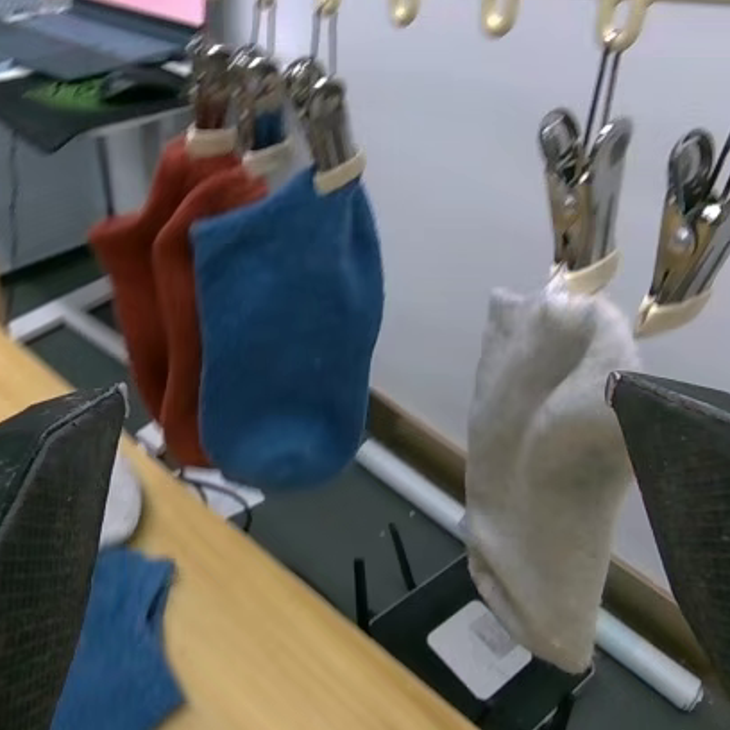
### Is the blue sock under 15cm across? True or false?
true

### How does the silver clip compare with the blue sock in distance from the camera? Answer closer or farther.
closer

### From the camera's view, does the blue sock sit to the right or to the left of the silver clip?
left

